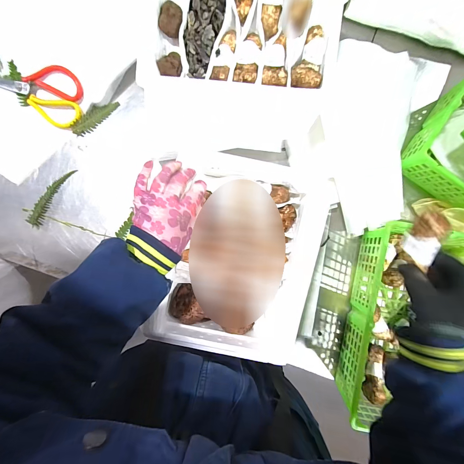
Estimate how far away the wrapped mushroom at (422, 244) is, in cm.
31.0
